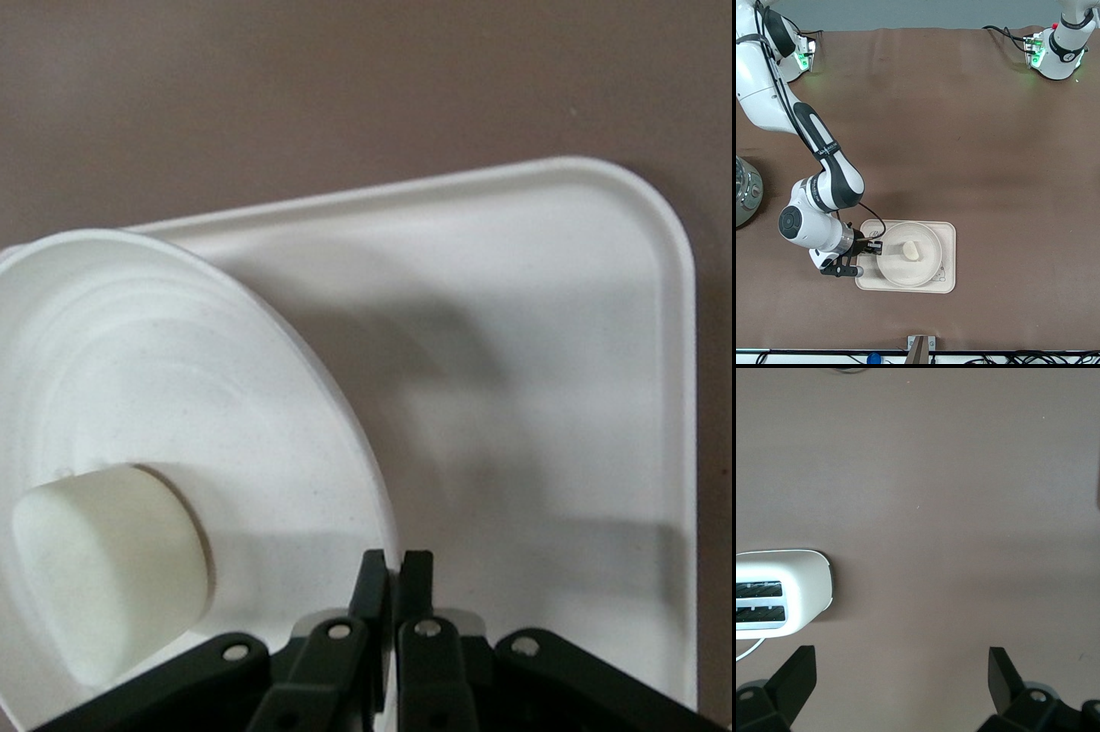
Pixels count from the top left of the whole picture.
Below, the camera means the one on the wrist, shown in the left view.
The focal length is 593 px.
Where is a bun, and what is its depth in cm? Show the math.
Location: (115, 563)
Endpoints: (75, 477), (158, 650)
Apparent span = sqrt((158 - 75)^2 + (650 - 477)^2) = 192 px
True span: about 6.0 cm
Depth = focal length * true span / apparent span = 593 * 6.0 / 192 = 18.5 cm
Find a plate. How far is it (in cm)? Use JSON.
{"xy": [173, 380], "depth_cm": 19.1}
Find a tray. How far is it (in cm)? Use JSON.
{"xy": [555, 380], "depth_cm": 17.2}
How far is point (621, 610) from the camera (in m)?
0.170
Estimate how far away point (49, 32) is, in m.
0.253
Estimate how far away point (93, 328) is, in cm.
19.2
